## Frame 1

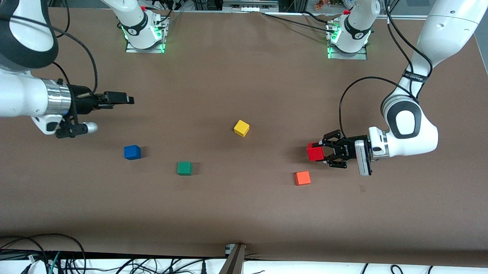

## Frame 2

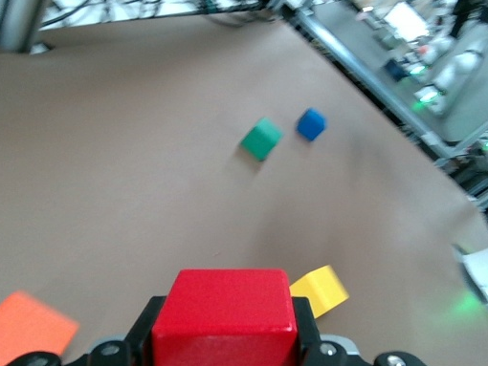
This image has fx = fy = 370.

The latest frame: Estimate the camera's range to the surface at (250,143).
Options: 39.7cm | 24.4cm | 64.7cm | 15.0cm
64.7cm
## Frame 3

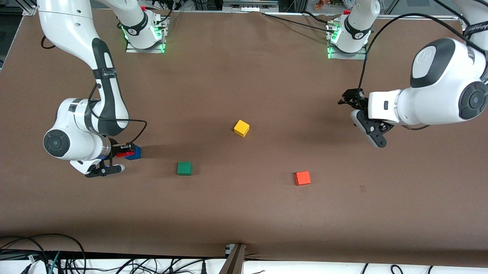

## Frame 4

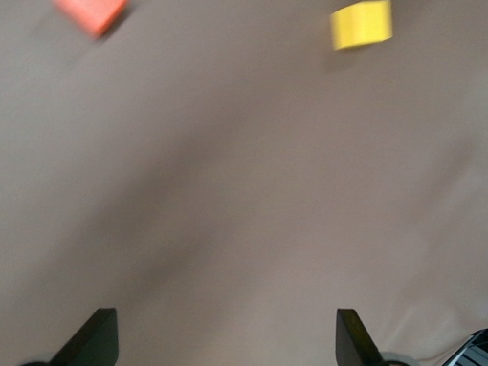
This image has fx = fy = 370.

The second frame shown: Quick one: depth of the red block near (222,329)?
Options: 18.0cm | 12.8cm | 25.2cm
12.8cm
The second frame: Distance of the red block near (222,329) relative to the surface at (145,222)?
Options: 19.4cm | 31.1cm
31.1cm
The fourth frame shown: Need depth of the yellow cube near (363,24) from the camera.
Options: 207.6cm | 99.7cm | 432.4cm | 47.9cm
47.9cm
